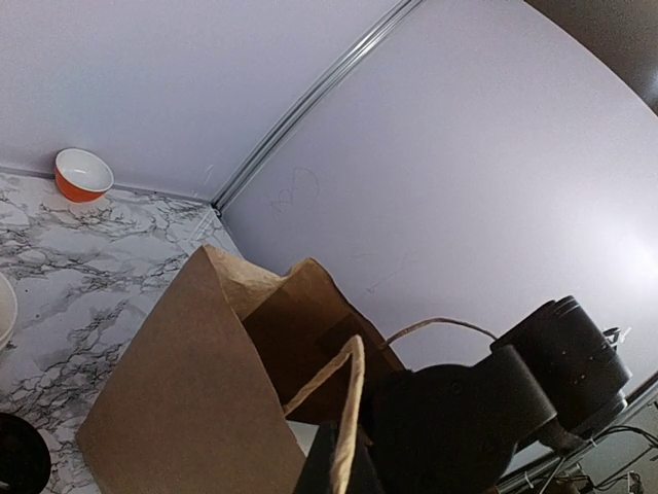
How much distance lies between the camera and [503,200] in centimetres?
64.5

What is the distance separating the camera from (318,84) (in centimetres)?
79.9

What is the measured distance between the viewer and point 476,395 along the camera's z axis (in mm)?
116

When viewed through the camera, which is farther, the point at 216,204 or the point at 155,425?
the point at 216,204

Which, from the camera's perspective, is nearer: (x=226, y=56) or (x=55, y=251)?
(x=55, y=251)

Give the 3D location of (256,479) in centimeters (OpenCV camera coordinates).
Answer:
(-3.7, 10.4, 13.5)

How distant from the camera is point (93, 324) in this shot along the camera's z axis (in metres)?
0.385

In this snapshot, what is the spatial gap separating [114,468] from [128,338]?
0.773 feet

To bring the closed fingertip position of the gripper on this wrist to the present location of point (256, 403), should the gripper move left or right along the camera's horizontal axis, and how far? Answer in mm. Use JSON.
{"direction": "left", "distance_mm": 37}

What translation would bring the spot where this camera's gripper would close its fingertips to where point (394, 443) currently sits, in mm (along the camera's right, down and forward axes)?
(22, 22, 29)

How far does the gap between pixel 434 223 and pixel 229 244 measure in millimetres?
474

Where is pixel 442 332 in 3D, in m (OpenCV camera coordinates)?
(0.224, 0.165, 0.690)

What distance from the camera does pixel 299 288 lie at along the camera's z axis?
244 millimetres

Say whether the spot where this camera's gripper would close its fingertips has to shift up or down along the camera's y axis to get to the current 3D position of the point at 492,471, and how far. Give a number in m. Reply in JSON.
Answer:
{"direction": "down", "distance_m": 0.025}

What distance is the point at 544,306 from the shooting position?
190 mm

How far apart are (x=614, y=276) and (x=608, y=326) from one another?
0.103 metres

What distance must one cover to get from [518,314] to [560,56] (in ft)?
1.907

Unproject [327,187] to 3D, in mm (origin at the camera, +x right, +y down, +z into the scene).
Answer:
(-18, -155, 809)

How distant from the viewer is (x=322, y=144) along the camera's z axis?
0.816 m

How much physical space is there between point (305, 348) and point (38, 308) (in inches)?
14.34

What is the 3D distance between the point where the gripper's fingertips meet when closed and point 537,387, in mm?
75

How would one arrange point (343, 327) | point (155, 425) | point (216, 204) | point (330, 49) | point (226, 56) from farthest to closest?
point (216, 204)
point (330, 49)
point (226, 56)
point (343, 327)
point (155, 425)

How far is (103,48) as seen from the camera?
40.1 cm

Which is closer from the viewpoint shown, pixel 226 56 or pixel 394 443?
pixel 394 443

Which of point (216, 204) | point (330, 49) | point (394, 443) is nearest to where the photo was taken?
point (394, 443)

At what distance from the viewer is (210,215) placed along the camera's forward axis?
2.722 feet

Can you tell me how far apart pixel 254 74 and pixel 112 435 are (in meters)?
0.691
